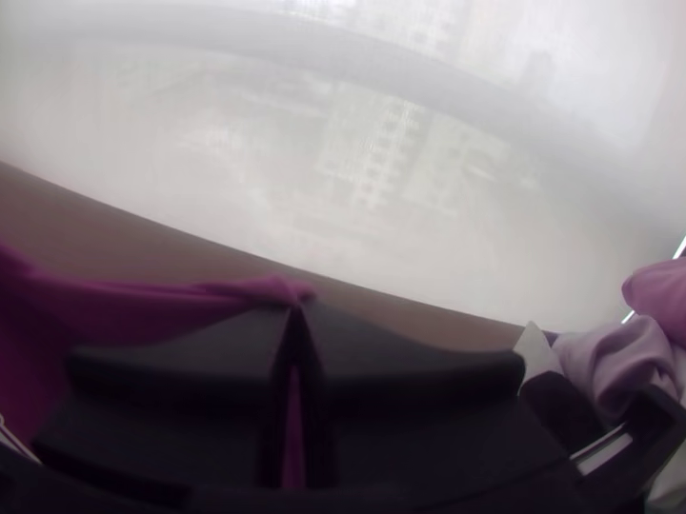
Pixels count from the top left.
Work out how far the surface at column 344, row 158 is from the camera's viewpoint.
About 35.2 centimeters from the camera.
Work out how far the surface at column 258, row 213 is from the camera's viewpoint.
About 33.1 centimeters from the camera.
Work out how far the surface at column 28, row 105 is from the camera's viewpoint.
About 29.9 centimeters from the camera.
